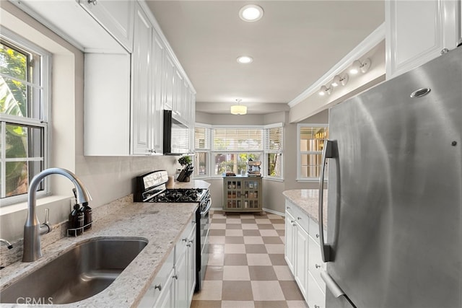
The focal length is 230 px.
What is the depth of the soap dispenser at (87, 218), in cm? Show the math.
Edges: (86, 202), (89, 229)
Real span: about 16.8 cm
Apparent span = sqrt((89 - 86)^2 + (229 - 202)^2) = 27 px
Depth = focal length * real span / apparent span = 230 * 16.8 / 27 = 143.1 cm
